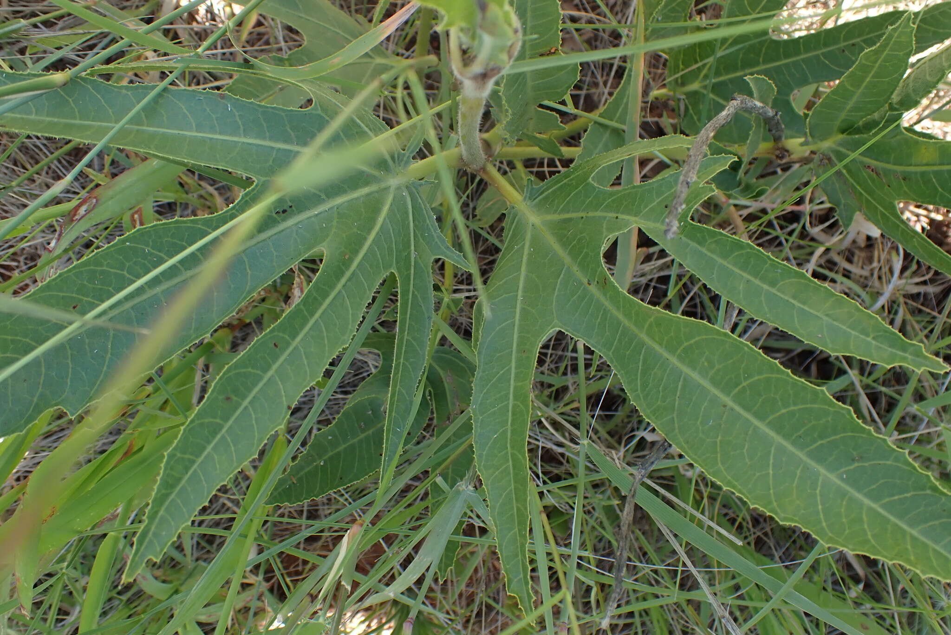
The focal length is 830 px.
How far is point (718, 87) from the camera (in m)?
0.333
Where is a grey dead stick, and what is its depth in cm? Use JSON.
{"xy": [706, 142], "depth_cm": 23.2}
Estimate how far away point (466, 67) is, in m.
0.208
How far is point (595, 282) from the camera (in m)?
0.265
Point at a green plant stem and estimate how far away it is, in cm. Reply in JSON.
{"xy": [471, 130], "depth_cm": 26.2}
